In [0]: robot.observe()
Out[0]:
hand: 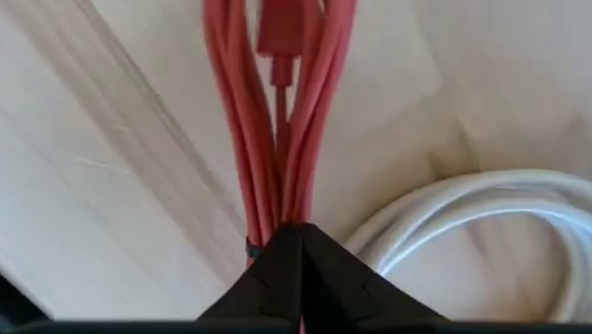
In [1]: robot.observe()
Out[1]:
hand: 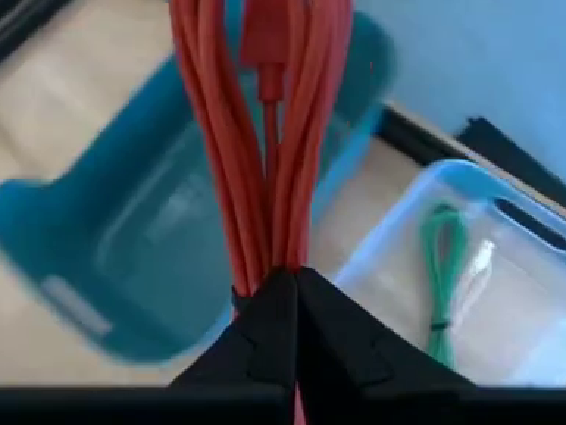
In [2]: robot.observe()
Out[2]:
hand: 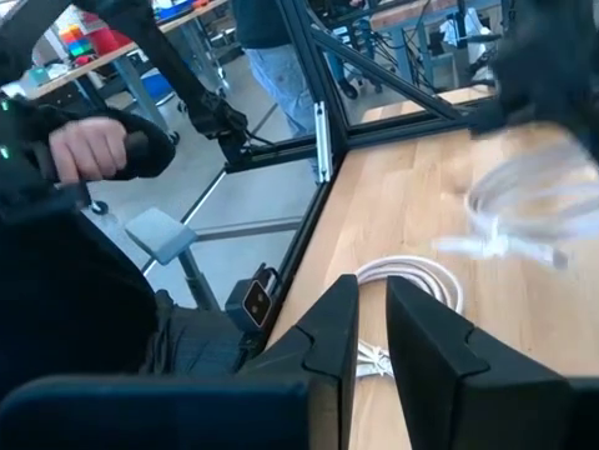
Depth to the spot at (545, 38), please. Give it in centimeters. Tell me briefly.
Roughly 21.5 cm.
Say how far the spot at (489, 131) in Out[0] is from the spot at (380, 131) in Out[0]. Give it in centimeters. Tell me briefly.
Roughly 4.8 cm in a straight line.
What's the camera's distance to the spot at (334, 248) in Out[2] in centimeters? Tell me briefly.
57.2 cm, roughly.
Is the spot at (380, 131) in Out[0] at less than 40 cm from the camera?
Yes
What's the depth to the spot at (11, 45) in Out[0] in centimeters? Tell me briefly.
Roughly 12.0 cm.
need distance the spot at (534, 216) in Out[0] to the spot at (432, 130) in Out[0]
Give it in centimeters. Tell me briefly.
Just about 6.8 cm.
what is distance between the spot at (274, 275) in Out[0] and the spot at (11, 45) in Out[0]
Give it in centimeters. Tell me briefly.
approx 11.7 cm
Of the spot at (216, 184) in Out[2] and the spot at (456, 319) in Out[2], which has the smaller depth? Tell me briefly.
Closer: the spot at (456, 319) in Out[2]
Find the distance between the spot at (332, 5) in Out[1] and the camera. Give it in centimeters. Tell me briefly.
Approximately 9.4 cm.
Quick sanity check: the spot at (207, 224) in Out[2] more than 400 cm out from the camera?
No
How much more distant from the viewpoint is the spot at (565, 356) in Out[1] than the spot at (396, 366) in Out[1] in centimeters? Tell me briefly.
28.3 cm behind.
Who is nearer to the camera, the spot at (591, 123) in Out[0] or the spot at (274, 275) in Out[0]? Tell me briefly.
Going with the spot at (274, 275) in Out[0].
